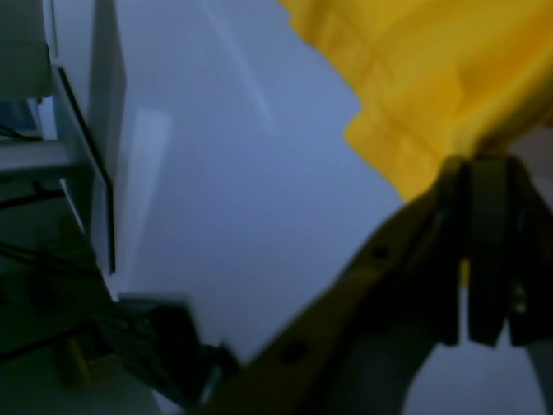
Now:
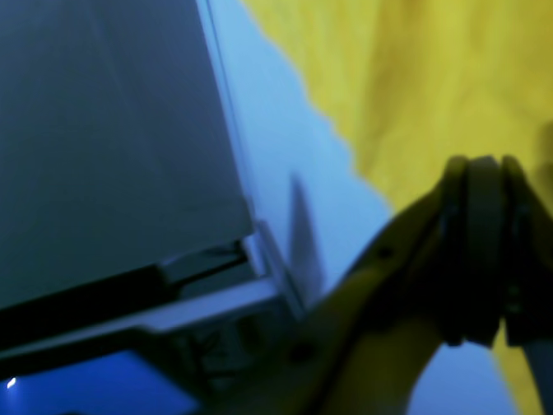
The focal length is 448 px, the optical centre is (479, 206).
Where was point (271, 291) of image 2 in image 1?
[66, 158]
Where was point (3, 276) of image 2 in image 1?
out of view
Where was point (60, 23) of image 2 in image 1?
out of view
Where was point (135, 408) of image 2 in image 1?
out of view
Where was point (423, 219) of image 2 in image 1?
on the gripper
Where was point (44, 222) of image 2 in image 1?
out of view
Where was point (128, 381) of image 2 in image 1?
out of view
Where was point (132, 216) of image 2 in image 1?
out of view
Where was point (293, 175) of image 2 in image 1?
out of view
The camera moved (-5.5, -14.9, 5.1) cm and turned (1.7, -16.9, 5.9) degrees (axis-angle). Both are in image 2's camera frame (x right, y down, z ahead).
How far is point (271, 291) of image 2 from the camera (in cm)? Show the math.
Same point in image 1: (66, 158)
Lens distortion: too large to triangulate
Depth ~ 78.6 cm
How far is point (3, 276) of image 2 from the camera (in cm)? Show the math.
Same point in image 1: out of view, so can't triangulate
Depth ~ 63.7 cm
